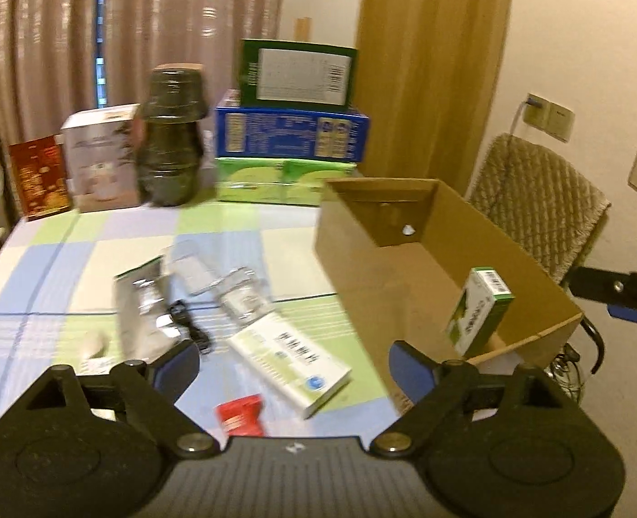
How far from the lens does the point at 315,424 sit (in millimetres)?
313

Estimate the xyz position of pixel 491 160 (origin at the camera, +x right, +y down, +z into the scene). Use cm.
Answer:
(51.3, -28.8, 87.6)

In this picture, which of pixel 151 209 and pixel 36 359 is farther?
pixel 151 209

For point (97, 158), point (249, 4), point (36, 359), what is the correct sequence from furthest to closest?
point (249, 4)
point (97, 158)
point (36, 359)

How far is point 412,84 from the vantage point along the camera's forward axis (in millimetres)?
788

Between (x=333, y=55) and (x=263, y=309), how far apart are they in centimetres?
43.3

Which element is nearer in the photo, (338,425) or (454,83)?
(338,425)

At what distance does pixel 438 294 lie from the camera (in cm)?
50.8

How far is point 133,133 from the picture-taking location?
19.95 inches

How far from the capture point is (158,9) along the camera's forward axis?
103.2 centimetres

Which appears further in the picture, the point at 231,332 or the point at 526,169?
the point at 526,169

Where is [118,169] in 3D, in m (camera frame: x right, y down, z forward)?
(-0.363, -0.166, 0.529)

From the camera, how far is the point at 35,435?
4.4 centimetres

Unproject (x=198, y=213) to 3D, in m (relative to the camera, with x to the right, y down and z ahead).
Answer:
(-0.222, -0.086, 0.601)

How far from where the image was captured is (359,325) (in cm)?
41.0

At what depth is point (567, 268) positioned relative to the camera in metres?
0.66

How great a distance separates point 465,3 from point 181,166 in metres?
0.86

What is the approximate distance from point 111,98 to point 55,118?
12.31 inches

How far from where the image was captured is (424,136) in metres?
0.90

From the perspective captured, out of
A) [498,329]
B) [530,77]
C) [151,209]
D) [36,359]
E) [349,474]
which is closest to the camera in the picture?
[349,474]

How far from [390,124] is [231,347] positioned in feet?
2.38

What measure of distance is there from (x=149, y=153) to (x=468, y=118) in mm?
892

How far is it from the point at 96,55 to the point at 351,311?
4.919 feet
